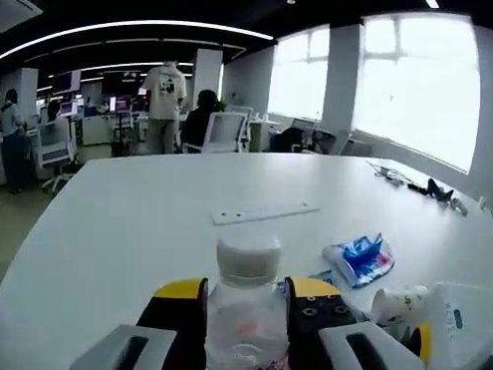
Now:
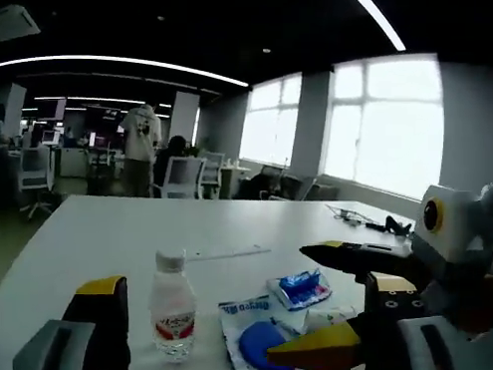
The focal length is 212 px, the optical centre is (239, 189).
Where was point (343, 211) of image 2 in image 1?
[383, 169]
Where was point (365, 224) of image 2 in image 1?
[407, 185]
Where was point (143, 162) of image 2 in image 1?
[169, 120]
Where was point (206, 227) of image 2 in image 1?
[245, 184]
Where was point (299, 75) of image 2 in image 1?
[326, 27]
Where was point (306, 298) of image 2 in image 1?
[368, 271]
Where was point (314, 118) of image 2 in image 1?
[345, 72]
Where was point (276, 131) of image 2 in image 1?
[305, 84]
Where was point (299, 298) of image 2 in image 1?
[362, 271]
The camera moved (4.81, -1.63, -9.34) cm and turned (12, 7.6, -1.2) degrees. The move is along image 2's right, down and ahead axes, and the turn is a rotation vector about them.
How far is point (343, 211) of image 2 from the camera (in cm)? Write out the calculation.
In image 1: (383, 169)
Lens distortion: too large to triangulate
Depth by eye ≈ 126.5 cm
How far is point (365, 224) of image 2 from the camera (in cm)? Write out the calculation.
In image 1: (407, 185)
Lens distortion: too large to triangulate
Depth by eye ≈ 106.1 cm
